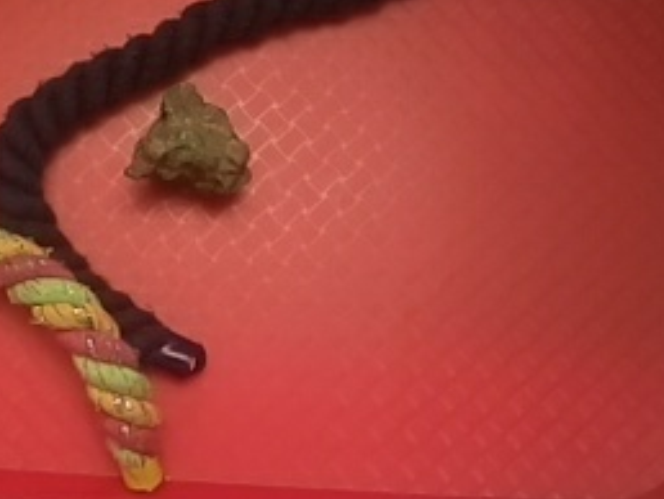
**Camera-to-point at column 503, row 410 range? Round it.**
About 29 cm from the camera.

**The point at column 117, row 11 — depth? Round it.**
29 cm from the camera.

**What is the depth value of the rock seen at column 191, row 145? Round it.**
The camera is 25 cm from the rock seen at column 191, row 145.

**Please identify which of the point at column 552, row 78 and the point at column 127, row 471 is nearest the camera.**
The nearer one is the point at column 127, row 471.

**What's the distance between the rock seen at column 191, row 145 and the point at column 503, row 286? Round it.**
Estimated: 11 cm.

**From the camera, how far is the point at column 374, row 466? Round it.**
The camera is 28 cm from the point at column 374, row 466.

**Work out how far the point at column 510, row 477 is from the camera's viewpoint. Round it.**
It's 28 cm away.

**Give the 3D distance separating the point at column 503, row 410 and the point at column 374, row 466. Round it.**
Roughly 5 cm in a straight line.

